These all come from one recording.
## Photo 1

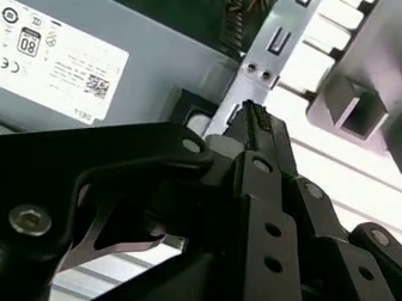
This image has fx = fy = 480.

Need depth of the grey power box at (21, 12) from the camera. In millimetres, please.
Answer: Roughly 207 mm.
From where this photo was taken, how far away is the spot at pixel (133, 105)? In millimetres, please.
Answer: It's roughly 225 mm from the lens.
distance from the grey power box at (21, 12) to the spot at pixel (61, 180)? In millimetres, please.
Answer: Around 144 mm, point to point.
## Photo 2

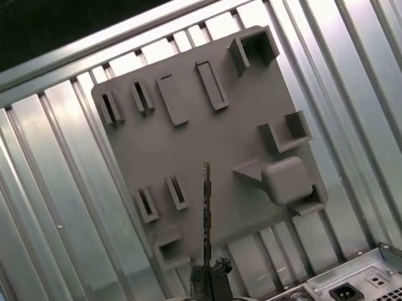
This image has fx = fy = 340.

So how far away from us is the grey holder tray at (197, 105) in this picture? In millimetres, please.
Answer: Maybe 375 mm.
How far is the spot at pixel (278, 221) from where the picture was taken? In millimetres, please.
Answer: 386 mm or so.
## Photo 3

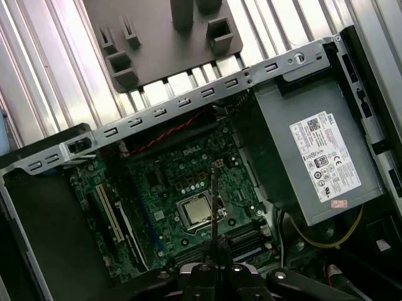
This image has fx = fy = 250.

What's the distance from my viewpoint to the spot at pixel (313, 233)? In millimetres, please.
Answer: Around 383 mm.
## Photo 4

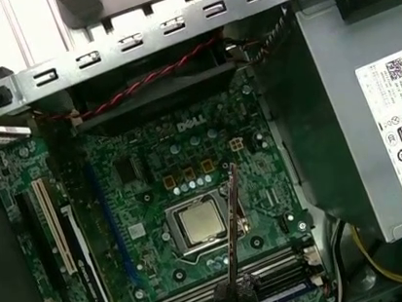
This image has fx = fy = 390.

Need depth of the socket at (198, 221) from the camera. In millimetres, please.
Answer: 340 mm from the camera.
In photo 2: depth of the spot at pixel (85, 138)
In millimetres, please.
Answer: I'd say 373 mm.
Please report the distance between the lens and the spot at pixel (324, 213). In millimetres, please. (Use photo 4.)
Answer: Close to 358 mm.
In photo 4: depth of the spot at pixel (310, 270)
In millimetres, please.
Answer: Depth: 333 mm.
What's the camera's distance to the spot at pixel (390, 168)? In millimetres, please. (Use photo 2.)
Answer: Maybe 400 mm.
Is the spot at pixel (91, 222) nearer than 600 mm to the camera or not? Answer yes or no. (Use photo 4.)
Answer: yes
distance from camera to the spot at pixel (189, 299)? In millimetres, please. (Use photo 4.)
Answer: Around 344 mm.
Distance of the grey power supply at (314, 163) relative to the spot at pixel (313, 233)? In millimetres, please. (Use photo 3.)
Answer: Looks like 204 mm.
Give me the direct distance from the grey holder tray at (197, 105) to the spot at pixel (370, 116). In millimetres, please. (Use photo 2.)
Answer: 202 mm or so.
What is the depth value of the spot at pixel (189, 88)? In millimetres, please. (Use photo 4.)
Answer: Maybe 209 mm.
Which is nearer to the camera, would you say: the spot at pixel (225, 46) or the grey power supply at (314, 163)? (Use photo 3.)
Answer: Looks like the grey power supply at (314, 163).
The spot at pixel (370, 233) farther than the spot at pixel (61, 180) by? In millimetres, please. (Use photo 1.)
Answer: The spot at pixel (370, 233) sits 31 mm further back.
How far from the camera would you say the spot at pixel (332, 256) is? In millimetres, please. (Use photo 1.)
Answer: Somewhere near 100 mm.
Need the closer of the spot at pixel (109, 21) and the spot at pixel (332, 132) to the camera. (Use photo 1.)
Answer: Pretty sure it's the spot at pixel (109, 21).
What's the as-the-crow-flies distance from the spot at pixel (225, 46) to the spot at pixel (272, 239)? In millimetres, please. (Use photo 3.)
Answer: approx 296 mm
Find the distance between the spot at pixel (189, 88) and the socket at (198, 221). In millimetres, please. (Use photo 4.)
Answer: Roughly 162 mm.
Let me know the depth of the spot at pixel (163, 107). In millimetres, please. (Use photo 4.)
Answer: 263 mm.
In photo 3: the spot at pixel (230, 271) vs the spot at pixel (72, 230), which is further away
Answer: The spot at pixel (72, 230), by depth.
